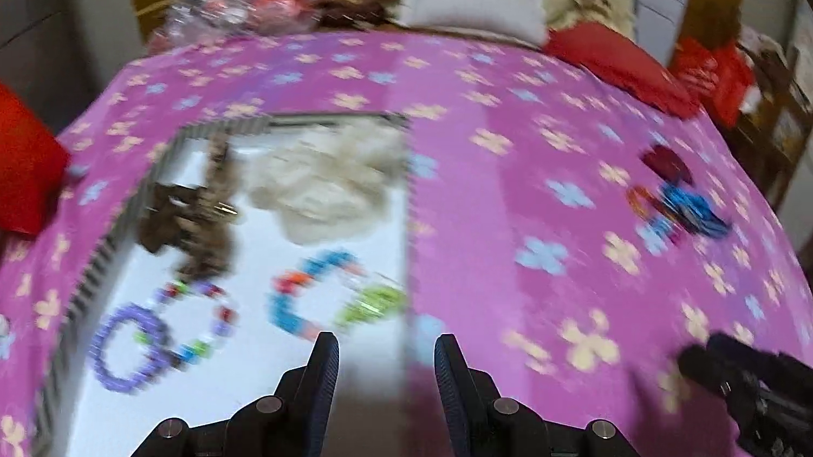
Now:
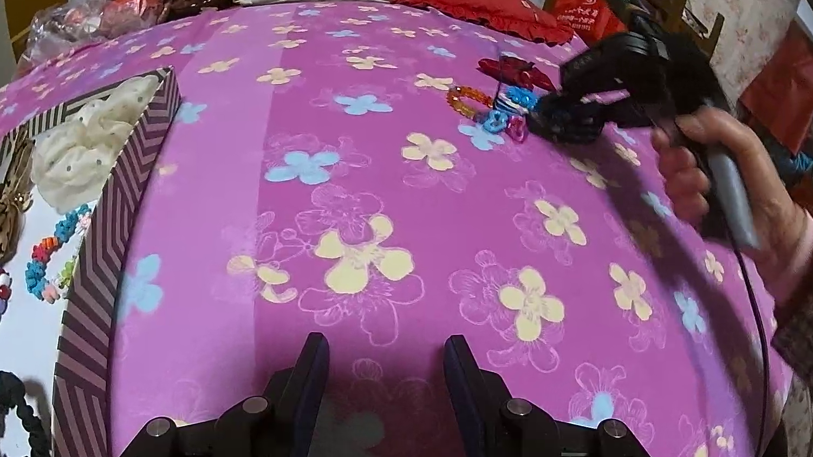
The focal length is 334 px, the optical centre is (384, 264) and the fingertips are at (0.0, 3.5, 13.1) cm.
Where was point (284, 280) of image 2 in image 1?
[545, 356]
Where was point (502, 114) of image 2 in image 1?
[665, 217]
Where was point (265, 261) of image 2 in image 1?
[531, 338]
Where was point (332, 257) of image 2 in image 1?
[573, 341]
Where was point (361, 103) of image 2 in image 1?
[570, 193]
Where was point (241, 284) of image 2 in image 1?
[514, 354]
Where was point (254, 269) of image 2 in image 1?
[523, 343]
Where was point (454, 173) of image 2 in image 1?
[638, 276]
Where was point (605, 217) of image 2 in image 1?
[723, 322]
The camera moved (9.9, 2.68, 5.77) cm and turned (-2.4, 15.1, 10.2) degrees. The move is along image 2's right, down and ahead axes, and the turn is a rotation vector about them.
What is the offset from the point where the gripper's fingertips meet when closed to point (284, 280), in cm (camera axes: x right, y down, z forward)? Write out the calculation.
Same point in image 1: (545, 356)
Lens distortion: too large to triangulate
Depth ≈ 14.5 cm
Right of the camera ≈ -4.5 cm
Down from the camera ≈ 0.7 cm
From the fingertips = (right, down, depth) - fingertips = (-4.5, 0.7, 14.5) - (0.0, 3.5, 13.1) = (-4.5, -2.8, 1.4) cm
Between the fingers? no
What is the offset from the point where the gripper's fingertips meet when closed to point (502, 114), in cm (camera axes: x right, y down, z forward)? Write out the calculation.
Same point in image 1: (665, 217)
Lens distortion: too large to triangulate
Depth ≈ 25.0 cm
Right of the camera ≈ 10.0 cm
Down from the camera ≈ -12.7 cm
From the fingertips = (right, down, depth) - fingertips = (10.0, -12.7, 25.0) - (0.0, 3.5, 13.1) = (10.0, -16.2, 11.9) cm
Between the fingers? no
